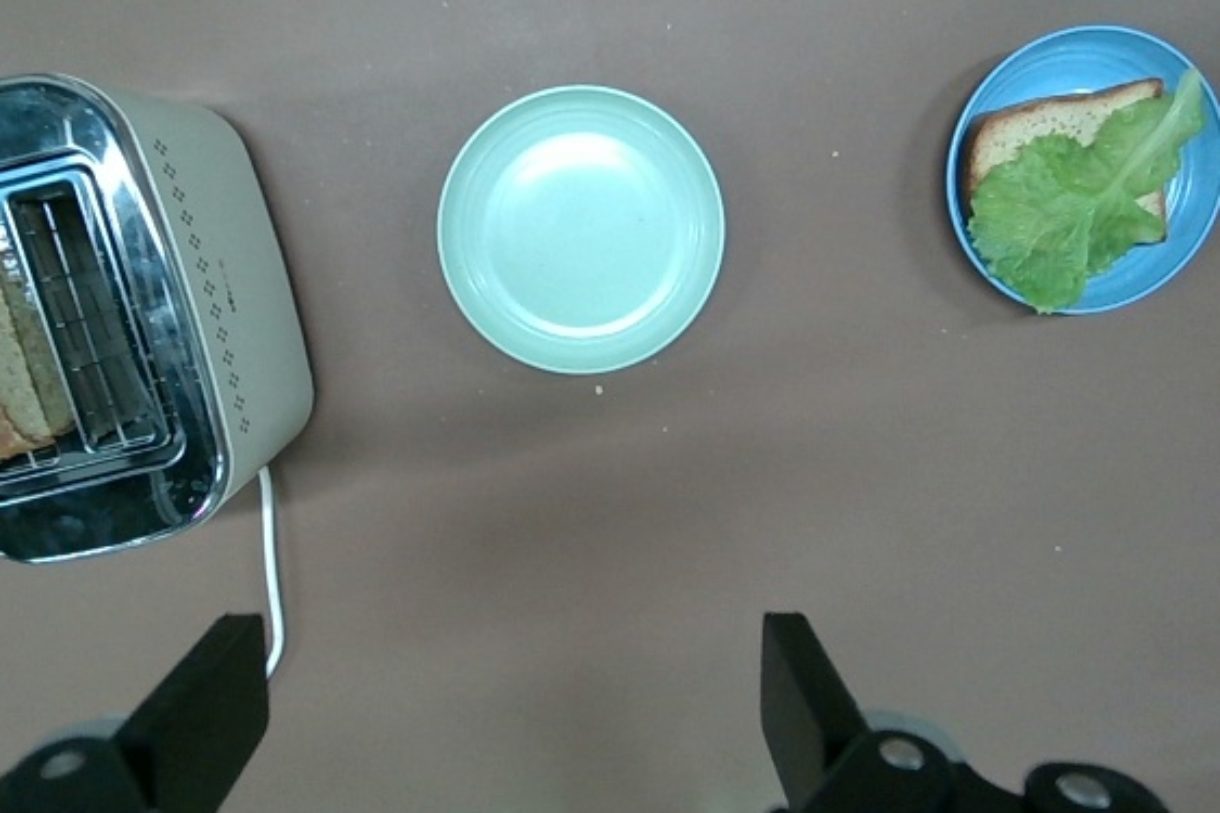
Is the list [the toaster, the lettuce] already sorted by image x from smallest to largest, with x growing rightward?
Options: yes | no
yes
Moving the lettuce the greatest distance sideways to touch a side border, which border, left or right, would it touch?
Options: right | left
left
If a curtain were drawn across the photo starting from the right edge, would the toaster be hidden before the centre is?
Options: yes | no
no
